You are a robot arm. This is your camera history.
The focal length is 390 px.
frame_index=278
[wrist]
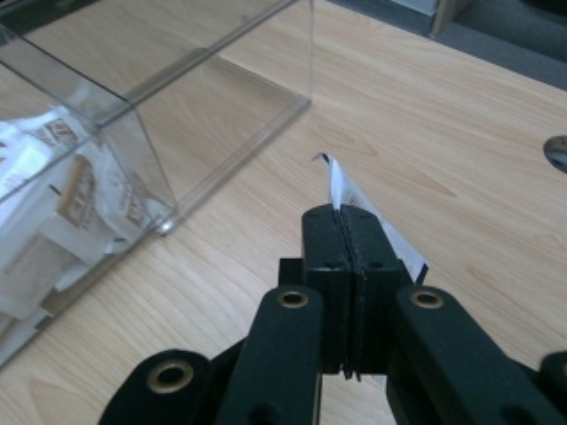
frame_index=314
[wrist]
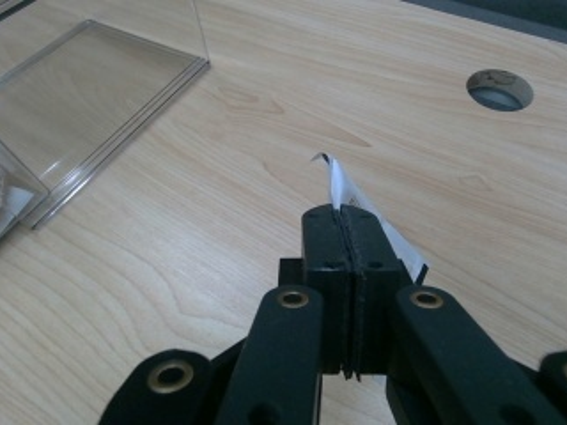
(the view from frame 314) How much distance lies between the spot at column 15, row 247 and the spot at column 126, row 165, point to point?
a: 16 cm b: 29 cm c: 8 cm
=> c
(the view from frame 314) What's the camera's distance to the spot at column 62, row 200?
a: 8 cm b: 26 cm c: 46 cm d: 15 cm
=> b
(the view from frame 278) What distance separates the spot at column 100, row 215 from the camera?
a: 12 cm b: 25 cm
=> b
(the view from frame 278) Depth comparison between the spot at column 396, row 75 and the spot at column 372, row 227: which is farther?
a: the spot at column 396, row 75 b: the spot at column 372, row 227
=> a
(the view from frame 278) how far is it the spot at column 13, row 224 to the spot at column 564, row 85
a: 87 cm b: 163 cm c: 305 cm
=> b
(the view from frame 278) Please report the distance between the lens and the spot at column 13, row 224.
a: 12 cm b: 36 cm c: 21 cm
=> c
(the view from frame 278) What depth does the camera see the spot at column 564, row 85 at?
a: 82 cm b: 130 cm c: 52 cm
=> b
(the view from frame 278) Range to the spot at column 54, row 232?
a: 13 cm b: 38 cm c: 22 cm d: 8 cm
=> c
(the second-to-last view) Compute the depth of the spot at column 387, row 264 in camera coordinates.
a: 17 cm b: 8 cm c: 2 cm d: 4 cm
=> b
